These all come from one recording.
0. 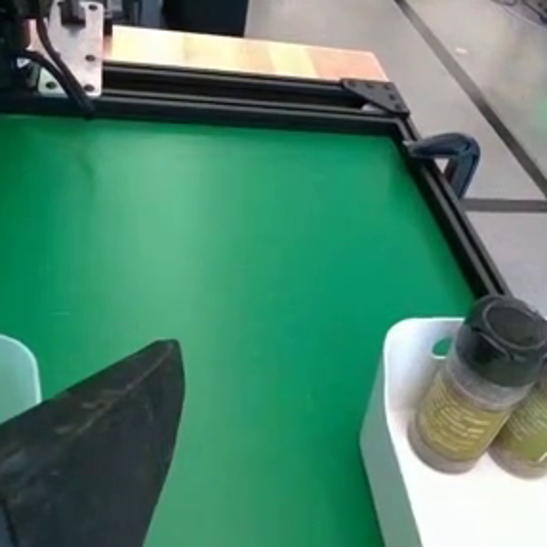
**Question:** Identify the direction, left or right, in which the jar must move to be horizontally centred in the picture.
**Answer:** left

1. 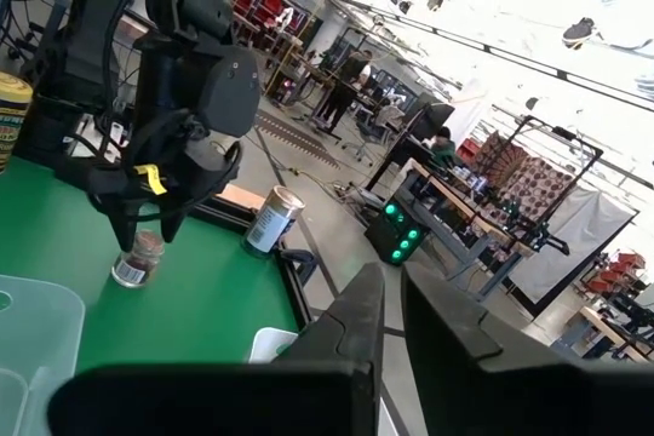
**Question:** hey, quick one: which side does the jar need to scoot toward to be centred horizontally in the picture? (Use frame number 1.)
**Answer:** right

